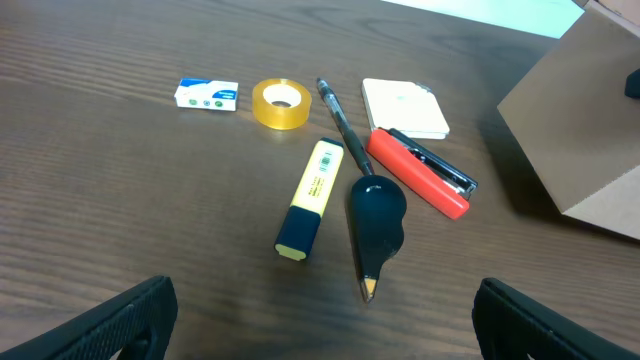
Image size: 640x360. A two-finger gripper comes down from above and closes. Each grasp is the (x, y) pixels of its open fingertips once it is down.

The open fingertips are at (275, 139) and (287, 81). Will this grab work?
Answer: Yes

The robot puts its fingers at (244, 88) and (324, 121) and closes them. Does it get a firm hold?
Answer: Yes

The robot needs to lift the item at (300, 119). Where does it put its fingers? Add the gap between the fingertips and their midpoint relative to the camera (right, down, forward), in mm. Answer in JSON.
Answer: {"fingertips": [[244, 109], [317, 114]], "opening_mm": 69, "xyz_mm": [-39, -65, 310]}

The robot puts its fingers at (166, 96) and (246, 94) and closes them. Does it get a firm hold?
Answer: Yes

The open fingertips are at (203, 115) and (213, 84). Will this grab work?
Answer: Yes

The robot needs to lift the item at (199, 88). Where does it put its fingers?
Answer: [[203, 124], [219, 77]]

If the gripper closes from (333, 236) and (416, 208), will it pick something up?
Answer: Yes

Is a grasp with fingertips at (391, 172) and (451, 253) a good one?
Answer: No

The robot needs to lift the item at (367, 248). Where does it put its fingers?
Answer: [[339, 235], [411, 237]]

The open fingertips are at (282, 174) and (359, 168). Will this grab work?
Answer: Yes

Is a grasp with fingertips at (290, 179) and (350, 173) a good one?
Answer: Yes

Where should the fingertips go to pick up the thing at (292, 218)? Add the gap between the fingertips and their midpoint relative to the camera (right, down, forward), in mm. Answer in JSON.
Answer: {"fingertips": [[285, 186], [341, 205]], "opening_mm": 46, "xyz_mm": [-7, 12, 257]}

